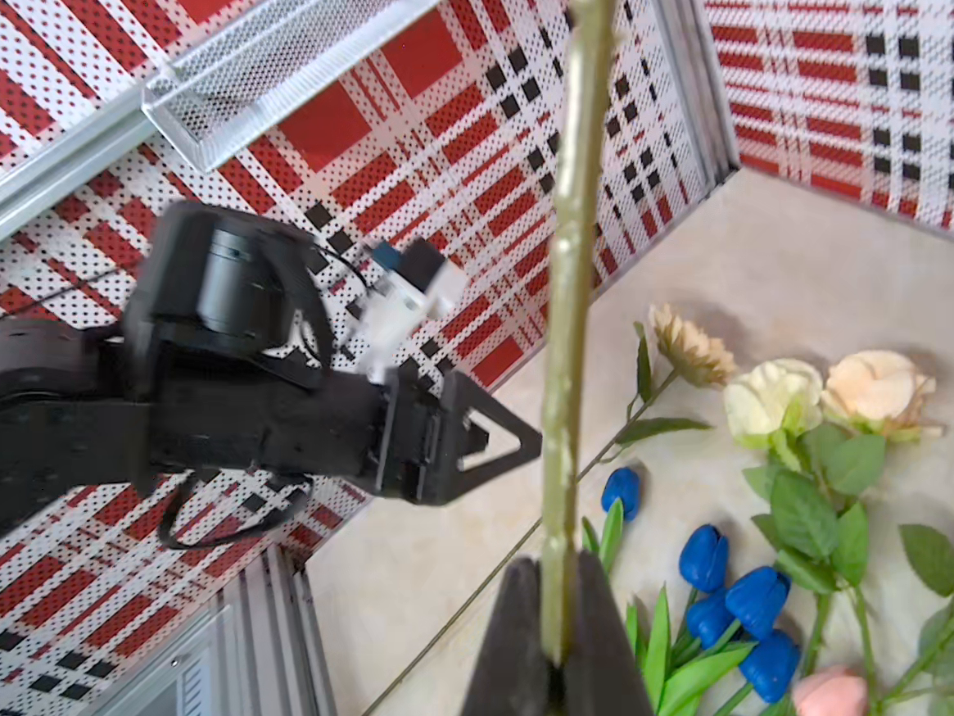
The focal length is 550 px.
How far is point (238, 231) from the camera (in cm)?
26.2
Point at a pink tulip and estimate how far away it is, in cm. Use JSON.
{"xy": [829, 695], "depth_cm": 33.8}
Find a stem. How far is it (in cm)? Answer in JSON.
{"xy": [671, 378], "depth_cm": 56.9}
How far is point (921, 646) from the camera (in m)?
0.359
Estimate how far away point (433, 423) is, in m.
0.308
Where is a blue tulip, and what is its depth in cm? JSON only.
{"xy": [758, 596], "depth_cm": 37.1}
